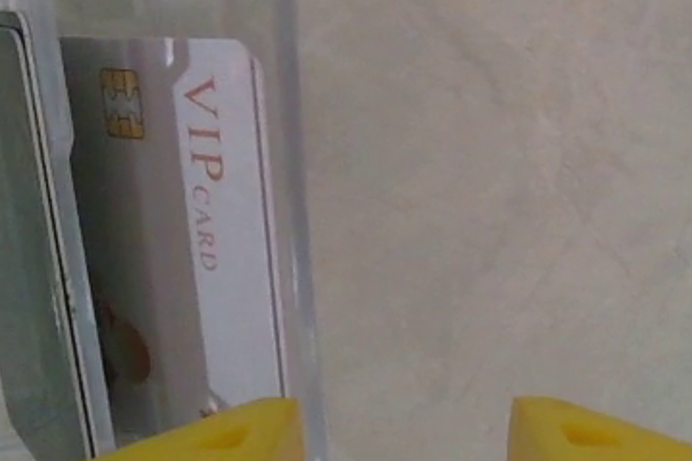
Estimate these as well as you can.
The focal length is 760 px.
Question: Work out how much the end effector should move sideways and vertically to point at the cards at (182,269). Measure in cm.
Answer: 3.6 to the left, 0.2 up

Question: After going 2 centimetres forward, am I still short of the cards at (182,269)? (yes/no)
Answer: yes

